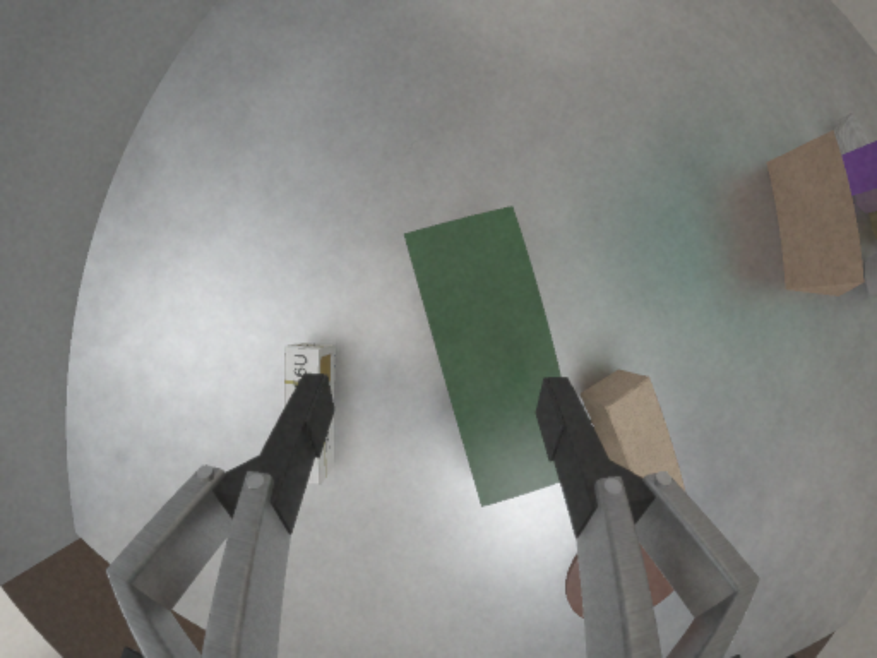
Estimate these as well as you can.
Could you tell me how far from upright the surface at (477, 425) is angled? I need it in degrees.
90 deg
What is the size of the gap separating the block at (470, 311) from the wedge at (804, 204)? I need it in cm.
20 cm
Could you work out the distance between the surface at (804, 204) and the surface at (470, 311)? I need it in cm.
24 cm
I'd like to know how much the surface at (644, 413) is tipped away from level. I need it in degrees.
0 deg
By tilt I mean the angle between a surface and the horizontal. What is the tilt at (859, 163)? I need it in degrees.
90 deg
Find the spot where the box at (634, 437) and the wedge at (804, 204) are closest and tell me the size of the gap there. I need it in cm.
16 cm
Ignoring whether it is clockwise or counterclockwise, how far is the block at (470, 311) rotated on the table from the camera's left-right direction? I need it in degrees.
74 deg
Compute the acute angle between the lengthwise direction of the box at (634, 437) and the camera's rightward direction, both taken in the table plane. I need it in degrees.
62 deg
